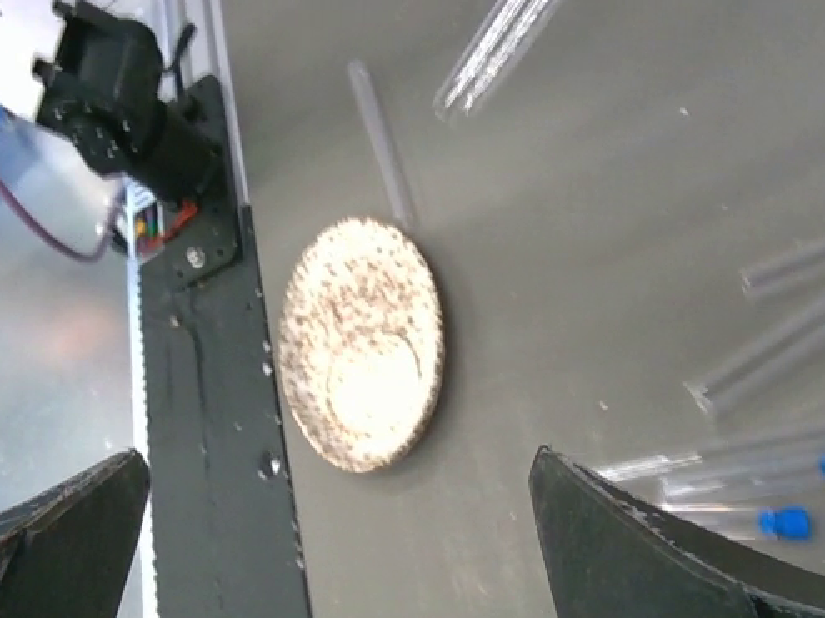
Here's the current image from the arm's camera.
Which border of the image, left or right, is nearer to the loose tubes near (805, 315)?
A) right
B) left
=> A
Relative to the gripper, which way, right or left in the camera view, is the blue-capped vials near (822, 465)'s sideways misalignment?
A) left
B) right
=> B
